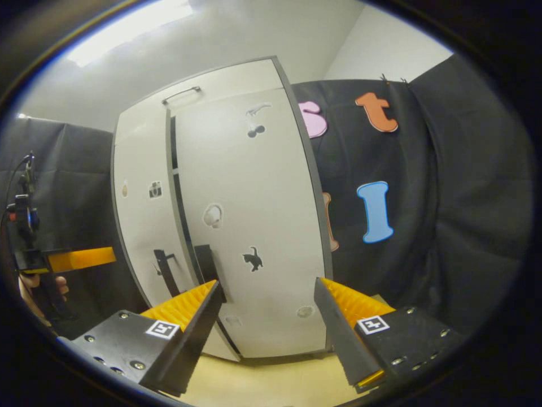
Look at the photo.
nearer the camera, pixel column 328, row 151 or pixel column 210, row 263: pixel column 210, row 263
pixel column 290, row 286 distance from lens: 32.6 cm
pixel column 348, row 196 observed depth: 69.7 cm
